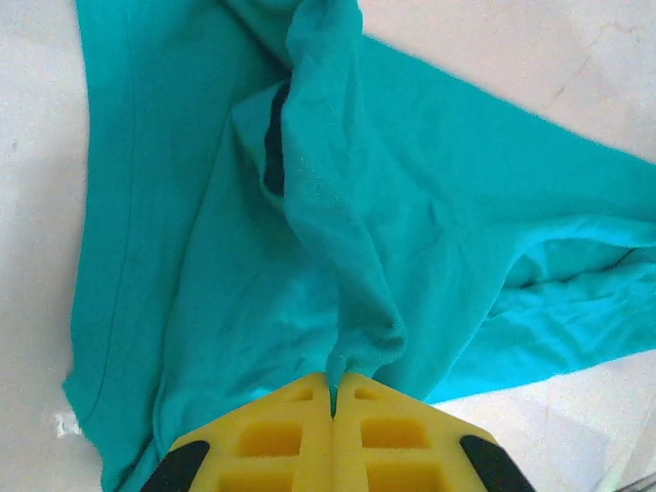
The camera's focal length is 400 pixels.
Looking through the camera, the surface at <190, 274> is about 18.1 cm away.
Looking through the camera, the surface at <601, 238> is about 34.6 cm away.
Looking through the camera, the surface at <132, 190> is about 16.5 cm away.
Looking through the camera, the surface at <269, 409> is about 7.4 cm away.
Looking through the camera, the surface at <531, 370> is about 32.0 cm away.
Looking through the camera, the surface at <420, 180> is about 24.7 cm away.
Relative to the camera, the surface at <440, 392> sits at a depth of 27.6 cm.
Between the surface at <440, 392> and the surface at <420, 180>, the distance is 14.5 cm.
